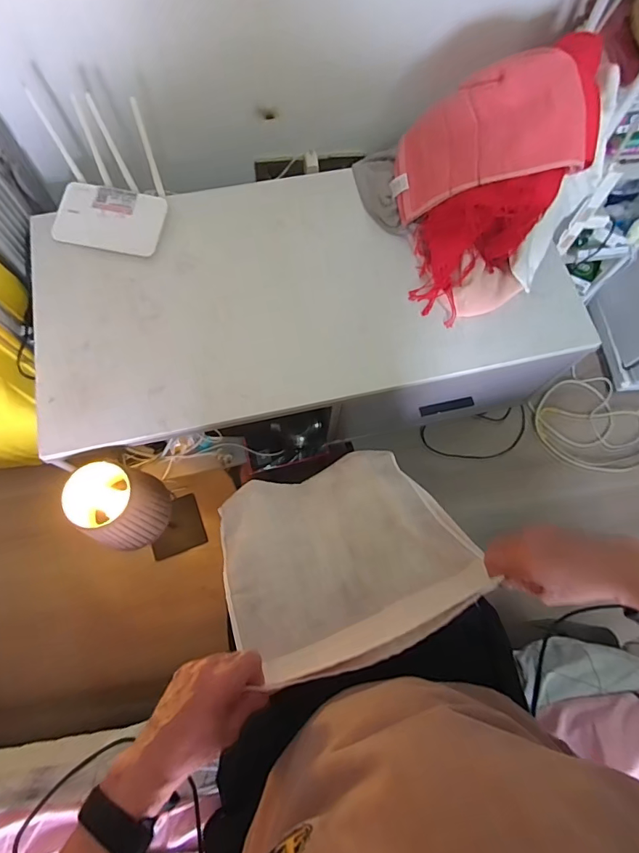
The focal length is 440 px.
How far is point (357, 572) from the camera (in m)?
0.59
